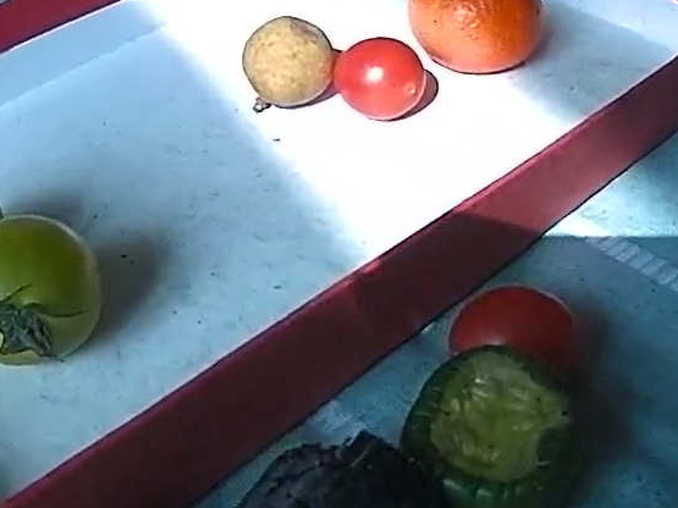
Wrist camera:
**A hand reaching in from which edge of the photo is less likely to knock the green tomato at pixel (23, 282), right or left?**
right

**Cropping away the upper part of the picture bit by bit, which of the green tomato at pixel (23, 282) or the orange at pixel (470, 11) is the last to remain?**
the green tomato

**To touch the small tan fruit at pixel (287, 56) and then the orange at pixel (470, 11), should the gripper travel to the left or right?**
right

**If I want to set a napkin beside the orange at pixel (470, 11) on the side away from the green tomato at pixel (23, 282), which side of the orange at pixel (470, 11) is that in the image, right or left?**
right

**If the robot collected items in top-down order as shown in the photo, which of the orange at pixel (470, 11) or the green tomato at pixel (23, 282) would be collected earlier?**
the orange

